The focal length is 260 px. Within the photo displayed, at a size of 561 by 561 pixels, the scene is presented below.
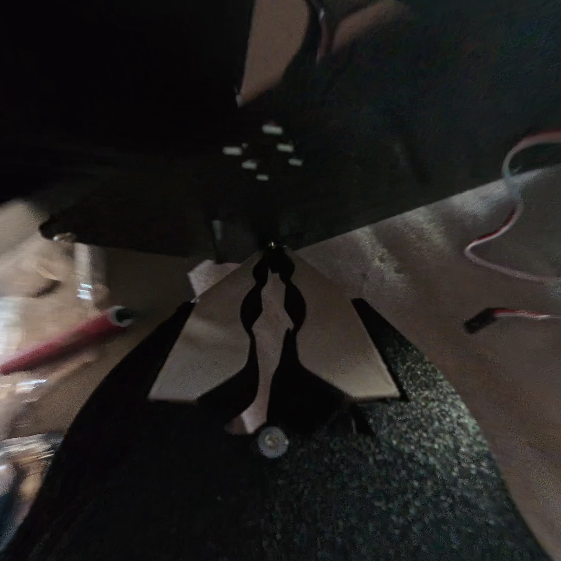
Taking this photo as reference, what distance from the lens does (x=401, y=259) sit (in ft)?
0.500

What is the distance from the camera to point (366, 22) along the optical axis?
0.291 feet

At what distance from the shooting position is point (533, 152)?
0.304 feet

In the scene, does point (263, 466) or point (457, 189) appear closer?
point (263, 466)

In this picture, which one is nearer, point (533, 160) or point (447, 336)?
point (533, 160)

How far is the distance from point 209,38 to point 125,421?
0.192 metres

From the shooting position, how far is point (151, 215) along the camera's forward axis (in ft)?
0.263

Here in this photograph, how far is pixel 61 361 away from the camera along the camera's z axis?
0.239 metres

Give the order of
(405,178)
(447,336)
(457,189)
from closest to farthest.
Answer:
(405,178) < (457,189) < (447,336)

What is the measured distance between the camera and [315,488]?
0.046m

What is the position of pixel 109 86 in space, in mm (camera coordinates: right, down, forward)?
(-117, -133, 172)

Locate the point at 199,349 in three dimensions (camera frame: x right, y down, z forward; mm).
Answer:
(-24, 20, 76)

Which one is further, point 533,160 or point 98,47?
point 98,47

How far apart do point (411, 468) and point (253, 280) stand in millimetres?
76

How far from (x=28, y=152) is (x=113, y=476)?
248 millimetres

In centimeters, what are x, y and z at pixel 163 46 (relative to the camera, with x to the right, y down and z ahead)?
(-7.3, -14.6, 15.7)

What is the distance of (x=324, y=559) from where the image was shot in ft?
0.128

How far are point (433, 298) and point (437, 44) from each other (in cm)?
12.2

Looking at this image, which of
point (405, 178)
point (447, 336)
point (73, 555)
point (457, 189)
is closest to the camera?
point (73, 555)

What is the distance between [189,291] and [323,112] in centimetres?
17.8

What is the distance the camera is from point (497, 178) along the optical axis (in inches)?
4.31

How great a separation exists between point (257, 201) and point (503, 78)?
0.216ft

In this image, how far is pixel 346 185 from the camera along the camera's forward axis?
0.089 metres
